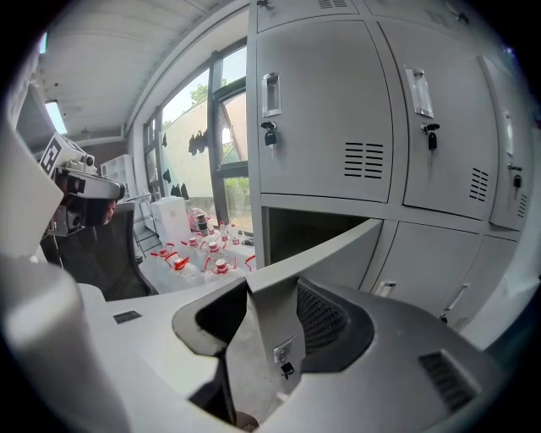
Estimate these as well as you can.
**Question:** Of the spot at pixel 309,311 and the spot at pixel 296,112, which is a longer way from the camera? Reply in plain English.
**Answer:** The spot at pixel 296,112 is further away.

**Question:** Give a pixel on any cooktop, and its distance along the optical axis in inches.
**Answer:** I'd need a view that shows the cooktop, and this one doesn't.

**Question:** Say how much deeper the spot at pixel 196,177 sits than the slotted vent near 364,161. Report lengths in inches. Reply in plain English.
**Answer:** I'd say 53.4 inches.

